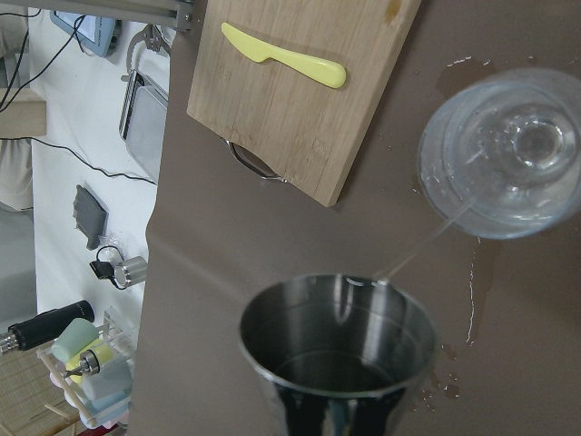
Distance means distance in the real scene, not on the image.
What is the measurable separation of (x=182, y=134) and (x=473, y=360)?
44.9 cm

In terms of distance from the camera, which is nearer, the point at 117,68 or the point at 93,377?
the point at 117,68

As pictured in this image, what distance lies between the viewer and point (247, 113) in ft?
1.571

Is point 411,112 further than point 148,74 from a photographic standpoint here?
No

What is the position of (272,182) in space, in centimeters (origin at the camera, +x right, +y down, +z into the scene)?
(-2.2, -4.6, 50.3)

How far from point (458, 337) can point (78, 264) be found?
106.3cm

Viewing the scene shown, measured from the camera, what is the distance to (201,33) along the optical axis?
20.18 inches

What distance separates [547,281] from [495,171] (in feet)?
0.700

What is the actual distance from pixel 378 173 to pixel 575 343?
0.219 m

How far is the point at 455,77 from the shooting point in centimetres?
35.0

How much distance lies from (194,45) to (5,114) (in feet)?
2.386

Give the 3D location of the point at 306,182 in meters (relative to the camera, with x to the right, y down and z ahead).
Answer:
(0.016, -0.041, 0.450)

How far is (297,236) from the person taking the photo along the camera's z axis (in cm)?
49.8

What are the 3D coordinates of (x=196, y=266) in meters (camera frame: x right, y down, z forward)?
(-0.143, 0.070, 0.638)

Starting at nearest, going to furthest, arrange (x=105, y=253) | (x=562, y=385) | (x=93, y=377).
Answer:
(x=562, y=385), (x=93, y=377), (x=105, y=253)

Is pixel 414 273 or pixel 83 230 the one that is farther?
pixel 83 230

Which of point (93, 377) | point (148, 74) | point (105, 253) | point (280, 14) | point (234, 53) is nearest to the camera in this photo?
point (280, 14)

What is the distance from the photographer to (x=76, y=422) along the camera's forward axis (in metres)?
1.130

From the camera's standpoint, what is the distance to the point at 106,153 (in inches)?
36.48

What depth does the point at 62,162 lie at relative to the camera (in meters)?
1.073

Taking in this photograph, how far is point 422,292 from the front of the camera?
0.414 m

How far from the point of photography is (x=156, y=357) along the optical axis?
30.87 inches

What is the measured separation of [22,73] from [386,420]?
1275 millimetres
